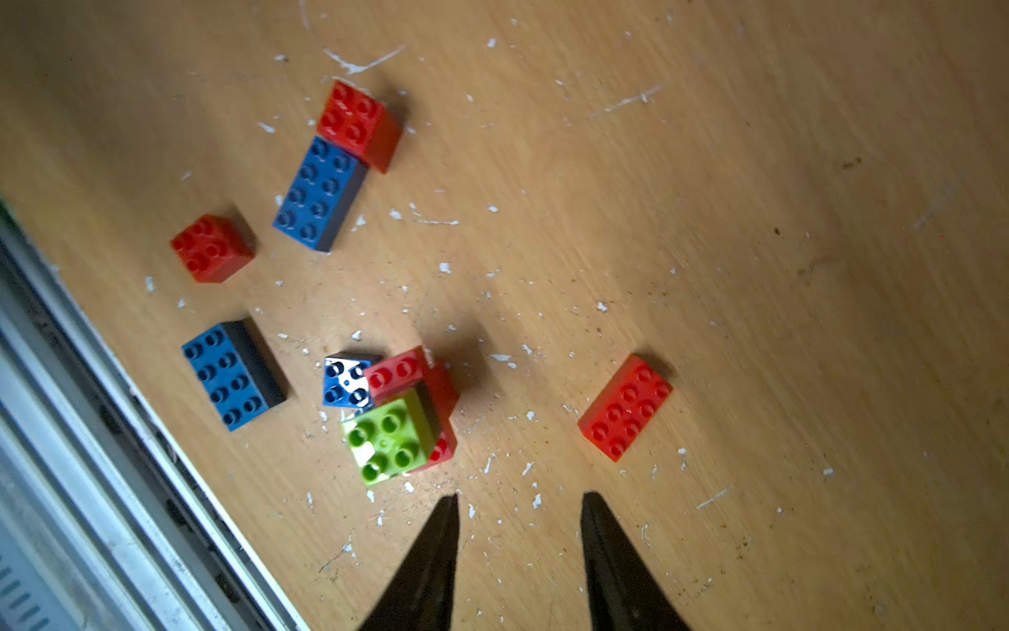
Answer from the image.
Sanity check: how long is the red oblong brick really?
Somewhere around 6.2 centimetres.
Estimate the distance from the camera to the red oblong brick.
It's roughly 24.1 centimetres from the lens.
